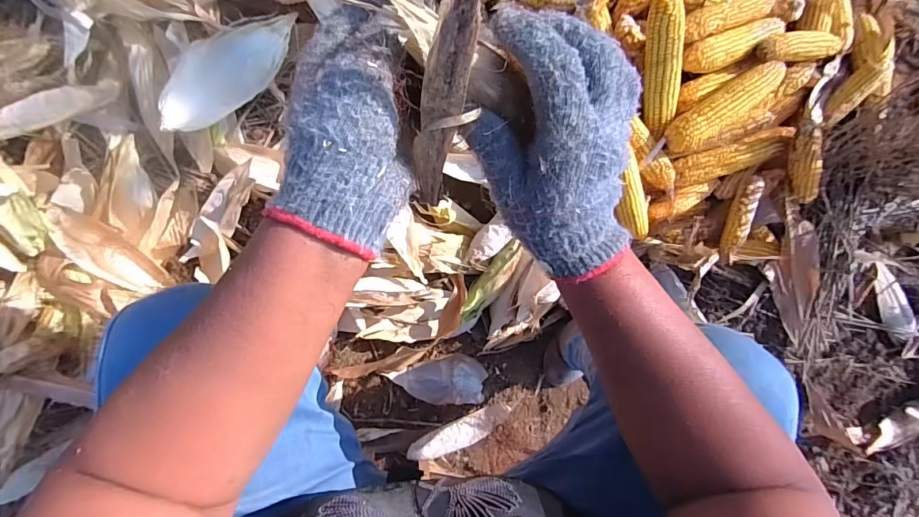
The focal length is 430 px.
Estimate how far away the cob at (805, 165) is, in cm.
74.8
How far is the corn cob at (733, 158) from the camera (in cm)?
75.3
